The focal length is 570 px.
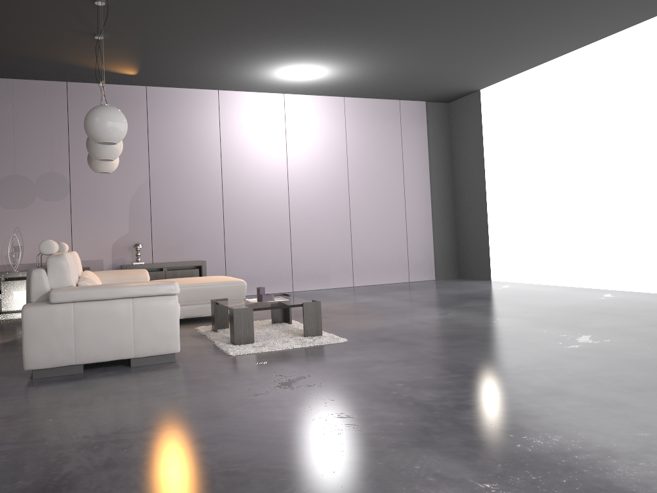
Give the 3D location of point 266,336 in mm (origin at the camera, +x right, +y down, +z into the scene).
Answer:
(-493, 941, 4525)

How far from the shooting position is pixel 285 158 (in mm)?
8576

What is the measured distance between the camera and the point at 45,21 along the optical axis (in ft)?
18.0

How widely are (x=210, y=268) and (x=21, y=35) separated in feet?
12.2

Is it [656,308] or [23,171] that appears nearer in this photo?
[656,308]

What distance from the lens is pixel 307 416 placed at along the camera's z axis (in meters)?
2.49

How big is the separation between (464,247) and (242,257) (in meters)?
3.73

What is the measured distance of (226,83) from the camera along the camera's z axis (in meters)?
7.94

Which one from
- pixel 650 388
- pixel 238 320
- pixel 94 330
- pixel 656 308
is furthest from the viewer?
pixel 656 308

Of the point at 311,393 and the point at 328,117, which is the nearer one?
the point at 311,393

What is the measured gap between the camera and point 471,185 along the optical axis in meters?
9.26

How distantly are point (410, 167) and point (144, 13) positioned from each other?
5166 millimetres

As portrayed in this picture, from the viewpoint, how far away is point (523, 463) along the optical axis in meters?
1.88

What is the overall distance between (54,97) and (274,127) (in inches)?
118

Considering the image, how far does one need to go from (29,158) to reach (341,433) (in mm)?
6557

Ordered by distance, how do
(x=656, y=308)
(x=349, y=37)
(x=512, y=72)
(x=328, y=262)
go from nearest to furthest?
(x=656, y=308)
(x=349, y=37)
(x=512, y=72)
(x=328, y=262)

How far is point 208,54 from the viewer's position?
6671mm

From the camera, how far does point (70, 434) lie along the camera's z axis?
239 cm

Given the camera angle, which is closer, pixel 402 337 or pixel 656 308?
pixel 402 337

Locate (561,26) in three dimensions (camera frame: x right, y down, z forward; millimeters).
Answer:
(2592, -2130, 6316)

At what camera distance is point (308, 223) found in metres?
8.67

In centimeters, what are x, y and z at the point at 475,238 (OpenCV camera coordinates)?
(238, 33, 921)

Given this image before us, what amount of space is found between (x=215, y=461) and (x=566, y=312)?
406 cm
